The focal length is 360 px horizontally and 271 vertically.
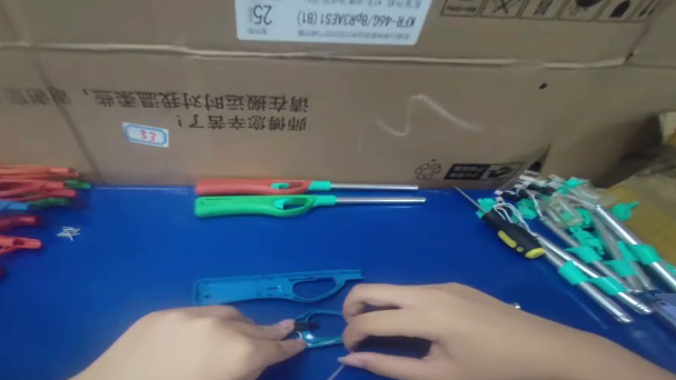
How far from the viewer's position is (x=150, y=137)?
377 mm

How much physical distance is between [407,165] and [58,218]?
15.38 inches

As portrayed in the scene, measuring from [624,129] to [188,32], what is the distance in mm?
463

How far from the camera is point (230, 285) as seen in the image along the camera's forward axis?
0.936 feet

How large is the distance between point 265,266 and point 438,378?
0.182 meters

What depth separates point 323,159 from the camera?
1.415 ft

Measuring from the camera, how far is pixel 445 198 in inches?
18.50

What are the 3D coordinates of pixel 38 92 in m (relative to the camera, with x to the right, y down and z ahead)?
(-0.273, -0.117, 0.332)

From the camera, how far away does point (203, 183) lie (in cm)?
40.3

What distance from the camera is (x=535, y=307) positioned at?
1.102 ft

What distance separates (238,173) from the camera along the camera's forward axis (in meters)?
0.421

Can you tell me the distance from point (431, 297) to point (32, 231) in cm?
37.3

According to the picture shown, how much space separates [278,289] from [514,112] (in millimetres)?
330

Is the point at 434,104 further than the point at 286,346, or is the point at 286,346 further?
the point at 434,104

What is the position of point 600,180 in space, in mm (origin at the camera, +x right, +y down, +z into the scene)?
(338, -6, 555)

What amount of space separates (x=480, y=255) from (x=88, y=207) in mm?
422

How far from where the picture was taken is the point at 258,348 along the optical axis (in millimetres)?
165

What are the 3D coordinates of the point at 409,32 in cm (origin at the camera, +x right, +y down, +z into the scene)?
(5.0, -15.4, 34.9)

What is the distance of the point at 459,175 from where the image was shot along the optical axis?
48.5cm
